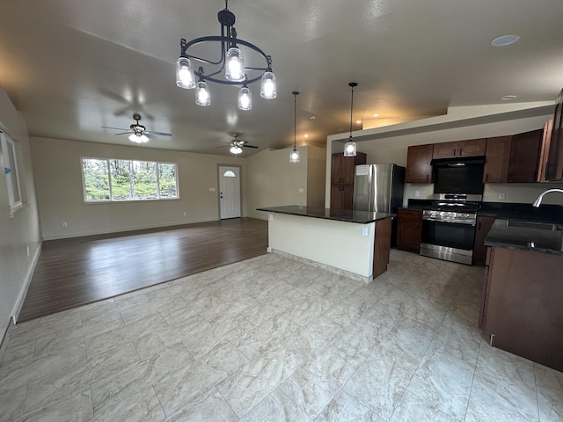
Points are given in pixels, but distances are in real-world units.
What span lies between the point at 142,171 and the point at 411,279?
7254 mm

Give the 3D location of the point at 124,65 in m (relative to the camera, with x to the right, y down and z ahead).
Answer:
(-1.97, -1.83, 2.88)

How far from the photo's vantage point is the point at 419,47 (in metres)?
2.27

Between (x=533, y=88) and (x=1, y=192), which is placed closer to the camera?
(x=1, y=192)

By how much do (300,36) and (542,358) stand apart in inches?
133

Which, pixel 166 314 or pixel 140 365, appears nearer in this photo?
pixel 140 365

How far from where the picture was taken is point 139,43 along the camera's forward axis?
243 centimetres

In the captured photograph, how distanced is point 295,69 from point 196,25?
4.07 ft

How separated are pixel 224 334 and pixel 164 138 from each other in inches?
213

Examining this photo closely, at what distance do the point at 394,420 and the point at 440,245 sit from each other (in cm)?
357

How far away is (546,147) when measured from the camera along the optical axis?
2705mm

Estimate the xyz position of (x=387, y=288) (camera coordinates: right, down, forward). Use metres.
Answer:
(1.38, 1.01, 2.98)

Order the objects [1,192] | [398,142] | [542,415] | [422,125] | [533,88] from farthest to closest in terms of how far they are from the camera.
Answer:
[398,142], [422,125], [533,88], [1,192], [542,415]

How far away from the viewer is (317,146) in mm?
7672

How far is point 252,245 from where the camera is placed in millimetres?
5023

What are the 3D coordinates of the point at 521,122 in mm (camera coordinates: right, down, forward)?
(3901, -1439, 3734)

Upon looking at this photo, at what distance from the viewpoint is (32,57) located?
262cm

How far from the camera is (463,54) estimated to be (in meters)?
2.31

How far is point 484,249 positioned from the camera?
371 centimetres

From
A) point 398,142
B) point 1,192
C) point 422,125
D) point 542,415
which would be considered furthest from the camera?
point 398,142

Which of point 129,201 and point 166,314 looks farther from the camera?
point 129,201

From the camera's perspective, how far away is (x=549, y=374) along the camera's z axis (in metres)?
1.66

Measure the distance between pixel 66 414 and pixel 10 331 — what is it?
1394 mm
